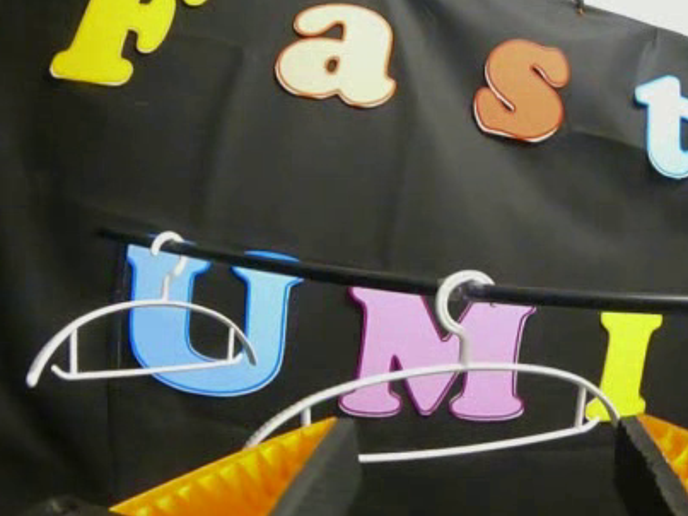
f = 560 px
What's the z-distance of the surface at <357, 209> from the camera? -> 1036 mm
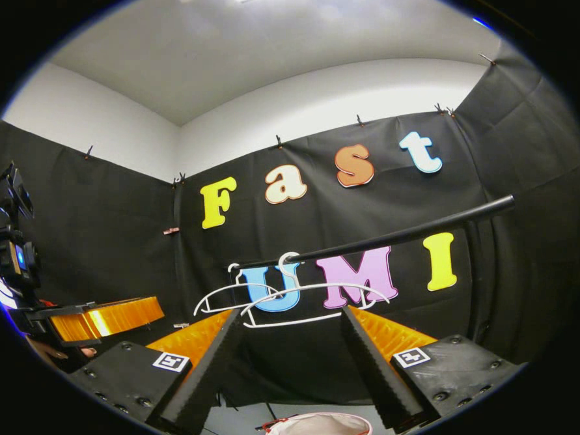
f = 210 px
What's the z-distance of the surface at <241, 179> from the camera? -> 1185 mm
